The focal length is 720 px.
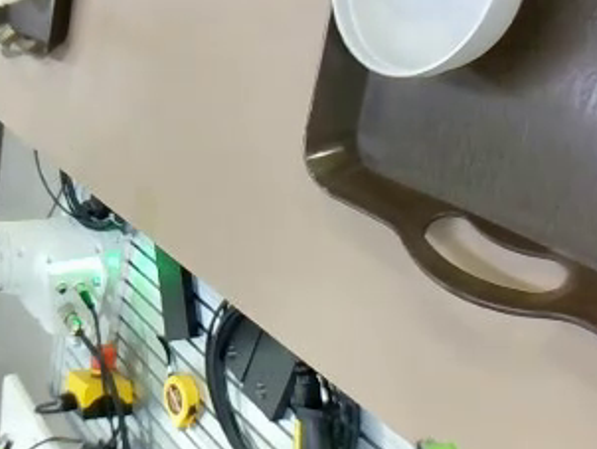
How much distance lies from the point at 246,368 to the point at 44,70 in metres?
0.466

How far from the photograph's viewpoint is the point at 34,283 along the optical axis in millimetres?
984

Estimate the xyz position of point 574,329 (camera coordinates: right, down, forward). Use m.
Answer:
(0.135, 0.049, 0.329)

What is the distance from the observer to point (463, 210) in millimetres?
382

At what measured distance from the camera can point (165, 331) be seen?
0.887m

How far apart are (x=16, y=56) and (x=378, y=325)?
767 mm

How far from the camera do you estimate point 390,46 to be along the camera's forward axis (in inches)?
14.58

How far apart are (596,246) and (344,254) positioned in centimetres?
17.4

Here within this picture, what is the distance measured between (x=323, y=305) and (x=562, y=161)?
197 mm

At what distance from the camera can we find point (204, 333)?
0.851 metres

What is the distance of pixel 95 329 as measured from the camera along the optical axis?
3.301ft

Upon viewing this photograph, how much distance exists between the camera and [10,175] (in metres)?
3.816

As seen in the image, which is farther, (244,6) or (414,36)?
(244,6)

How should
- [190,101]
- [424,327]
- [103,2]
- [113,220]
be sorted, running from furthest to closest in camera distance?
[113,220]
[103,2]
[190,101]
[424,327]

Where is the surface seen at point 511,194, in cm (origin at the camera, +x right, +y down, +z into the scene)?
(11.0, -1.6, 35.7)

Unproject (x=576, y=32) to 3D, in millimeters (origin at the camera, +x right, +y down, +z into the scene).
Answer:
(136, -92, 322)

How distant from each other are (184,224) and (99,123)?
0.674 ft

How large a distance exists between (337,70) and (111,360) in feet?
2.327

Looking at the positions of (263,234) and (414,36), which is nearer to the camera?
(414,36)

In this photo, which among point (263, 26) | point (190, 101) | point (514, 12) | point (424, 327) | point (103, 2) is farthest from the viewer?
point (103, 2)

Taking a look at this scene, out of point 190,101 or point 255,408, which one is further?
point 255,408

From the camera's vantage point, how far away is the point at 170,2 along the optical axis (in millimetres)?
620

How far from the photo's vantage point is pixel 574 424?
0.326 m
